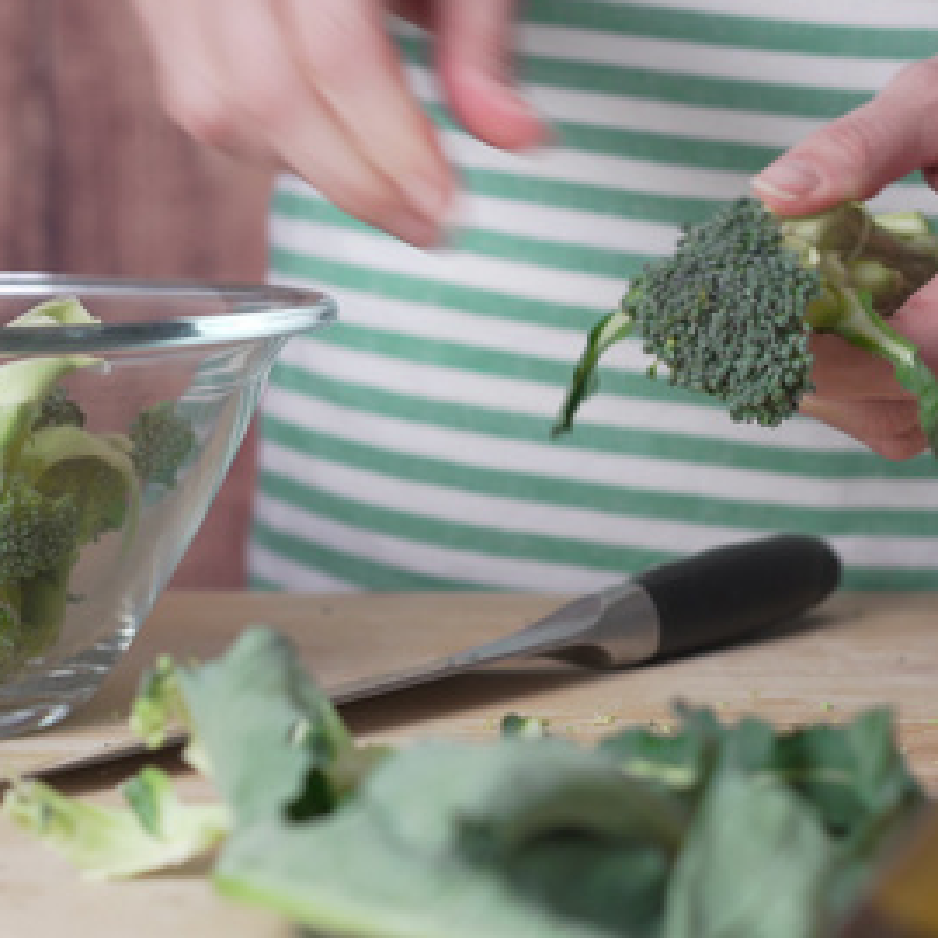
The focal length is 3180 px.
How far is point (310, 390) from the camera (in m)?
1.26
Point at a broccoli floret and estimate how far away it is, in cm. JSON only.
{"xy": [776, 310], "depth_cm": 86.4}
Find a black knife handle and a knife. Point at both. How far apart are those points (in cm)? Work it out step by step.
Black knife handle: at (738, 592), depth ~ 95.4 cm
Knife: at (595, 627), depth ~ 91.4 cm
Gap across the image ~ 4.5 cm
Depth gap = 95.4 - 91.4 = 4.0 cm
Straight-line distance = sqrt(gap across the image**2 + depth gap**2) = sqrt(4.5**2 + 4.0**2) = 6.0 cm
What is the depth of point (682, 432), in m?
1.20
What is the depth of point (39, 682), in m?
0.85
